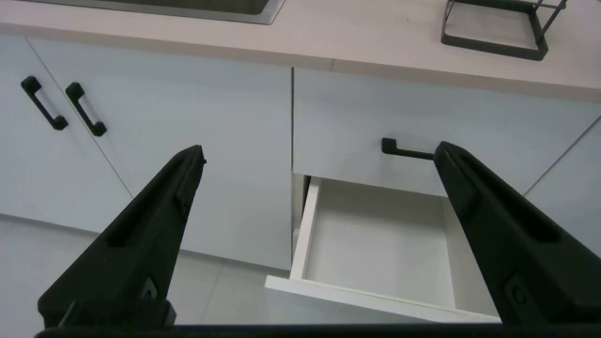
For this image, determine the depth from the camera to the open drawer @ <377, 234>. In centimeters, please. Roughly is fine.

approximately 62 cm

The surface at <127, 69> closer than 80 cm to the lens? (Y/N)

Y

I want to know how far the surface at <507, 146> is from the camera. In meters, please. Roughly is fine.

approximately 0.39 m

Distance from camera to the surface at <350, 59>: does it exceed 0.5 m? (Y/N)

N

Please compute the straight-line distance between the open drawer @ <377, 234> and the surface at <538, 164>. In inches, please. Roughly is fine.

approximately 12 in

